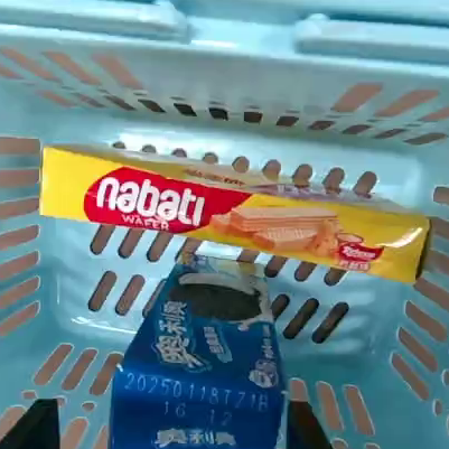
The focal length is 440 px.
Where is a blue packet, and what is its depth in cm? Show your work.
Location: (200, 389)
Edge pixels: (121, 363), (285, 394)
Size in the image = sqrt((285 - 121)**2 + (394 - 363)**2) = 167 px
True size ~ 6.0 cm
Distance = focal length * true size / size in the image = 440 * 6.0 / 167 = 15.8 cm
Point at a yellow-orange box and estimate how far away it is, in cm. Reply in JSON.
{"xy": [231, 213], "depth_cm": 21.3}
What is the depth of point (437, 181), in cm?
27.1
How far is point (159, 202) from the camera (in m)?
0.21
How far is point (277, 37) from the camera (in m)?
0.13
